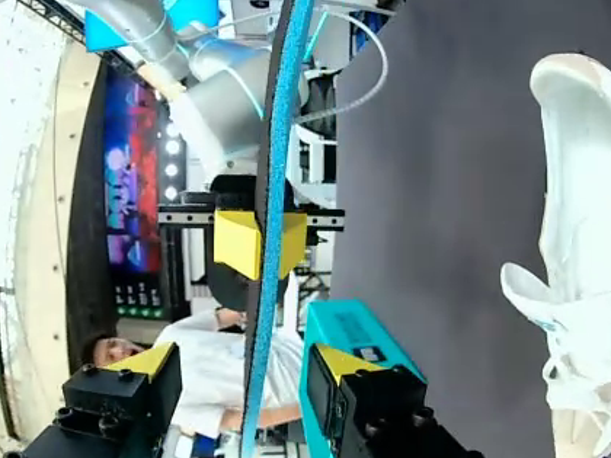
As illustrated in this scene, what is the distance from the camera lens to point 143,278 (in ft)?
19.41

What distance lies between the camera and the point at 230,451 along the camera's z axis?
4.75 m

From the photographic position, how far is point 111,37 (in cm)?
97.5

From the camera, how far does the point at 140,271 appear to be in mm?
5884

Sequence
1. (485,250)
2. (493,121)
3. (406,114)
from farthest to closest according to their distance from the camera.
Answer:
1. (406,114)
2. (485,250)
3. (493,121)

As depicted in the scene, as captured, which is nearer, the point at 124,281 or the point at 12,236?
the point at 12,236

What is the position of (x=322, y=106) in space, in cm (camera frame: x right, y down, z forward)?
(10.5, -63.3, 152.3)

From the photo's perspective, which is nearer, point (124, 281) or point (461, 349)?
point (461, 349)

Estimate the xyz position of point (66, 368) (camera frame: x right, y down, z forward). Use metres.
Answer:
(-4.262, 2.665, 3.963)

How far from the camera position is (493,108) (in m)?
0.30

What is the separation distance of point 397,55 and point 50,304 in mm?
6054

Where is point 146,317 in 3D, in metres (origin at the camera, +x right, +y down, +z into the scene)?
(-3.460, 2.008, 5.962)

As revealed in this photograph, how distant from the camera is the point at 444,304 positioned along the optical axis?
16.53 inches

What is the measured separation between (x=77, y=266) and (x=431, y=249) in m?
5.95

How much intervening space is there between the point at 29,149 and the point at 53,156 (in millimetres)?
567

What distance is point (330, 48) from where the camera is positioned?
3.40 m

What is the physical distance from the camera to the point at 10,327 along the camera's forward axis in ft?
10.99

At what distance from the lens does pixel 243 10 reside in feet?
10.74

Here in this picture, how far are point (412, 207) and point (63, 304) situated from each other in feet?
18.92

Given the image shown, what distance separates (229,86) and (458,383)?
48.2 cm

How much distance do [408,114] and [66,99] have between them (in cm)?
609.3

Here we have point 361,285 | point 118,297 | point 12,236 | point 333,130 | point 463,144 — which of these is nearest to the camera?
point 463,144

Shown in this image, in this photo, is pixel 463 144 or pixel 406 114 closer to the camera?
pixel 463 144
